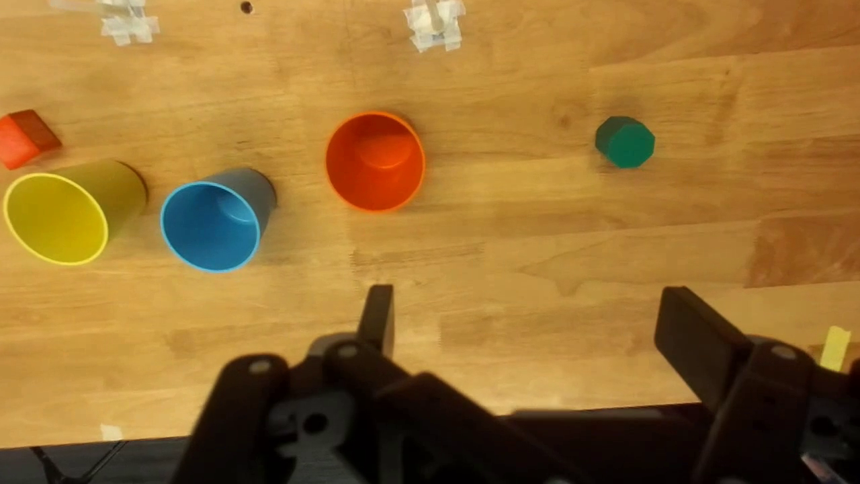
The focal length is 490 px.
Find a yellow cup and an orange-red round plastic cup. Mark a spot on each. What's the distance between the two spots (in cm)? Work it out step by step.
Yellow cup: at (70, 206), depth ~ 44.5 cm
Orange-red round plastic cup: at (374, 153), depth ~ 45.0 cm
Offset in the image plane ~ 27.8 cm
Depth offset = 45.0 - 44.5 = 0.5 cm
Total distance = sqrt(offset in the image plane**2 + depth offset**2) = sqrt(27.8**2 + 0.5**2) = 27.8 cm
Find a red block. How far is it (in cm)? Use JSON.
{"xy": [28, 138], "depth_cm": 41.9}
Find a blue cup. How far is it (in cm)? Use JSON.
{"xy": [216, 210], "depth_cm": 47.0}
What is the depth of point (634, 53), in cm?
41.8
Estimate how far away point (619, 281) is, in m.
0.507
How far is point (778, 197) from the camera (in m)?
0.470
